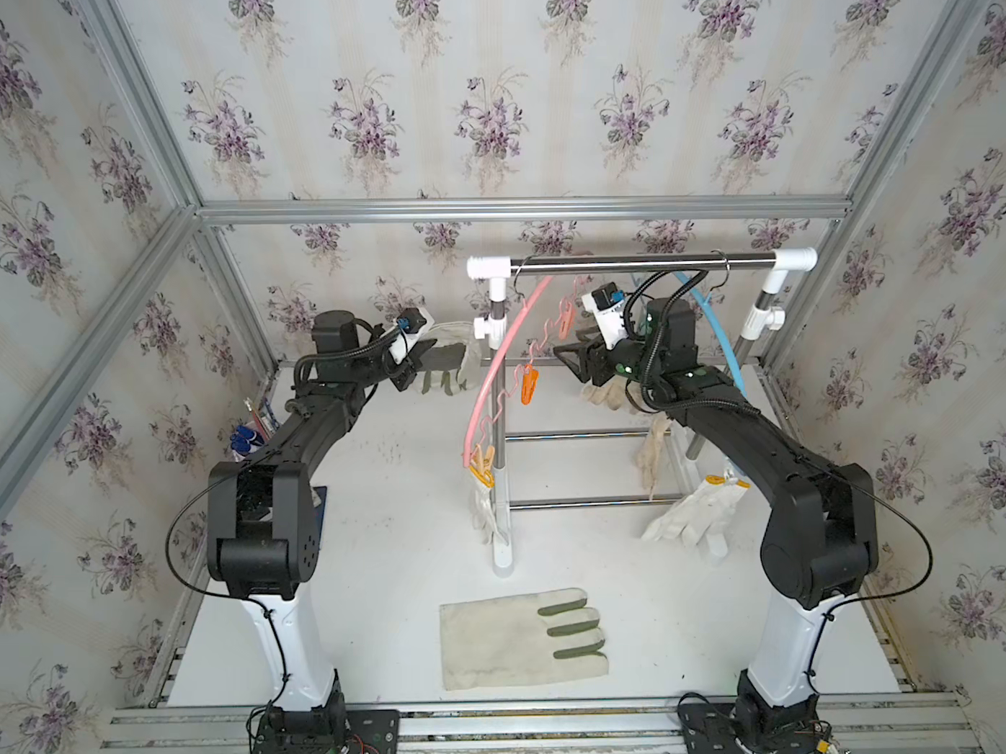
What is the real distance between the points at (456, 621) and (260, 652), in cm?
33.4
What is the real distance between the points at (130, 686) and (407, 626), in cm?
42.3
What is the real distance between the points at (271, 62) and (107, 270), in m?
0.400
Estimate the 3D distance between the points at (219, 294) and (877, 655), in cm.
134.6
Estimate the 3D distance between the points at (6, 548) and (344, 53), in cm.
80.7
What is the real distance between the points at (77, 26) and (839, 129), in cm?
115.9
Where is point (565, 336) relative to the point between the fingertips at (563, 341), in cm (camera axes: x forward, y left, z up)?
1.6, -0.4, 1.1
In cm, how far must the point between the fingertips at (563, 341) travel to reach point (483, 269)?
26.9
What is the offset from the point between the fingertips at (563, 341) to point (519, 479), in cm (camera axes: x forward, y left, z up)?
12.3, 7.2, -24.6
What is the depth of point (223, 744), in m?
0.756
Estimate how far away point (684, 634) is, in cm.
83.9
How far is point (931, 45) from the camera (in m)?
0.784
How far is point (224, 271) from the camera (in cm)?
104.3
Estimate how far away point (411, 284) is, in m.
1.135
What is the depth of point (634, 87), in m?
0.850
